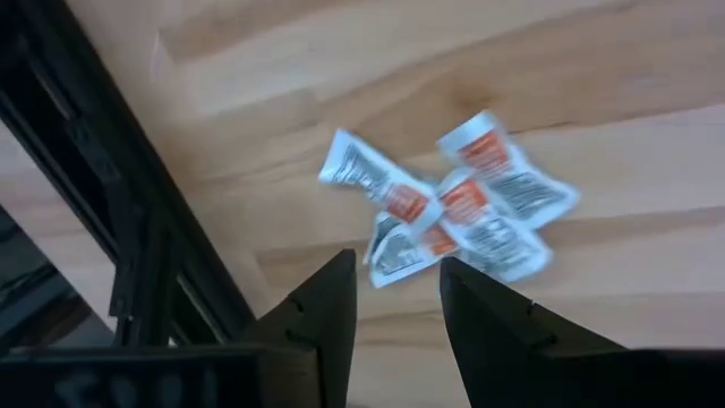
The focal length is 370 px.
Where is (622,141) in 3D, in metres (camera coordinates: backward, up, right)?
(-0.153, 0.028, 0.108)

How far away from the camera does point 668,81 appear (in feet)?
0.45

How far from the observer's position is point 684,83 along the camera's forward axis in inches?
5.32

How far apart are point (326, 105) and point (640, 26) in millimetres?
132

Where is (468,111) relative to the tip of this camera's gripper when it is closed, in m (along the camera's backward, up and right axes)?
(-0.056, 0.063, 0.036)

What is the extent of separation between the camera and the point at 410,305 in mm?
249

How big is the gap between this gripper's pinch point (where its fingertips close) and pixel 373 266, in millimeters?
117

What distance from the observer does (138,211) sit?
0.22 meters

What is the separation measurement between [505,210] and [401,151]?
0.06 m

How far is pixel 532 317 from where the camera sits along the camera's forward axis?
0.225 feet

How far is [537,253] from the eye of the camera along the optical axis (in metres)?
0.18

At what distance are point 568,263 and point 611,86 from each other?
93 mm

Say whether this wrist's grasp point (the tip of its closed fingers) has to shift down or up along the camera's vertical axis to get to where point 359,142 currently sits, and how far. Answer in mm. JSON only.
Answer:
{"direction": "up", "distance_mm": 53}

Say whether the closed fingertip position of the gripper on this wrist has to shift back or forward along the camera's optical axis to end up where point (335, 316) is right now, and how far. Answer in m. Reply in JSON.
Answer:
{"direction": "back", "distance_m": 0.033}

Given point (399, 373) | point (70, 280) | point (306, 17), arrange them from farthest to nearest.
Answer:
point (70, 280) > point (399, 373) > point (306, 17)

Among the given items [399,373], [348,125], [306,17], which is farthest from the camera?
[399,373]

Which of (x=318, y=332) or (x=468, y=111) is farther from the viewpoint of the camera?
(x=468, y=111)

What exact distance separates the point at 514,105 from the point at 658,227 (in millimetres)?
89

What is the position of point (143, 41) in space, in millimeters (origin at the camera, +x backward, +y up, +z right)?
(-197, 91, -121)

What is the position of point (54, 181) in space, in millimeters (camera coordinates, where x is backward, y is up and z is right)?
(-241, 18, -207)

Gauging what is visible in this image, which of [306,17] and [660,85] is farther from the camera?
[306,17]

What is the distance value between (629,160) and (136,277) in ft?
0.85

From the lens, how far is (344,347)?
0.09 metres

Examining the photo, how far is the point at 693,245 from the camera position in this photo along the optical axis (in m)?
0.17

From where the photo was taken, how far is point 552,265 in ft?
0.65

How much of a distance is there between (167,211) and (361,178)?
5.14 inches

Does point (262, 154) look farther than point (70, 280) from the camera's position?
No
